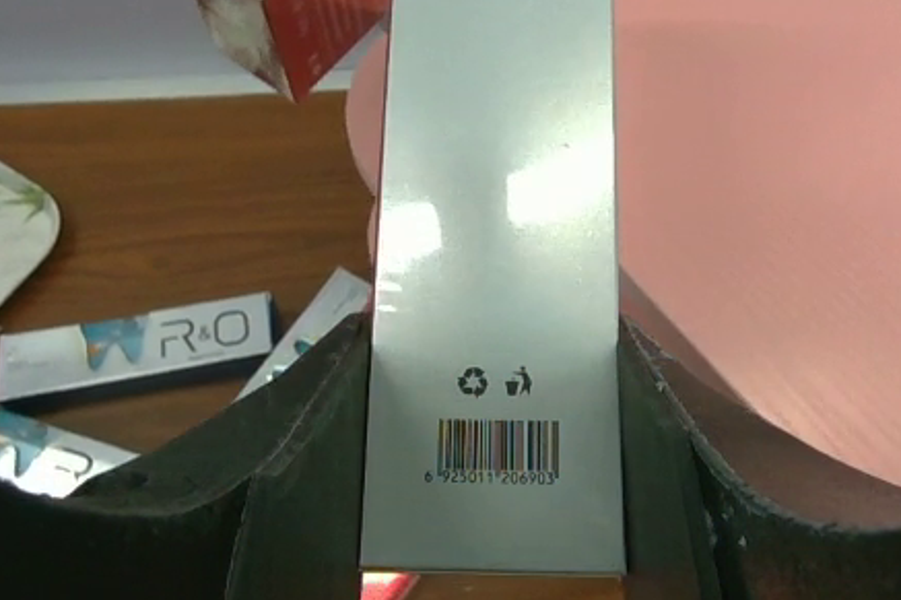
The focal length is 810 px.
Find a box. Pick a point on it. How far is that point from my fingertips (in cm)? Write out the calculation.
Where the fingertips would meet: at (491, 330), depth ~ 14.9 cm
Box: at (223, 335), depth ~ 57.3 cm
Ahead = object depth - fingertip depth = 57.3 - 14.9 = 42.4 cm
Right of the fingertips ~ -19.3 cm
Down from the fingertips ~ 5.4 cm
Straight-line distance = sqrt(ahead**2 + right**2 + down**2) = sqrt(42.4**2 + (-19.3)**2 + 5.4**2) = 46.9 cm
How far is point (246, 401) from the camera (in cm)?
10.1
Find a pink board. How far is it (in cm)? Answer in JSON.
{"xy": [887, 229], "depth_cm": 27.3}
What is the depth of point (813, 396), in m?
0.244
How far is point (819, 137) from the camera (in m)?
0.288
